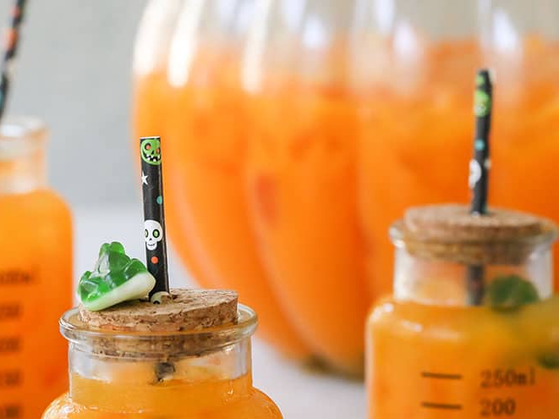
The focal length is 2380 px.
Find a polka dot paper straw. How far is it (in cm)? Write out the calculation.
Pixel: (479, 172)
Opposite edges: (475, 304), (485, 68)
Apparent size = √((485 − 475)² + (304 − 68)²) = 236 px
Actual size ≈ 8.8 cm
Depth = focal length × actual size / apparent size = 2380 × 8.8 / 236 = 88.7 cm
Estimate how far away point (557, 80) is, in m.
1.037
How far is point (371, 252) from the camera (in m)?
1.069
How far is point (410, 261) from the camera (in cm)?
88.9
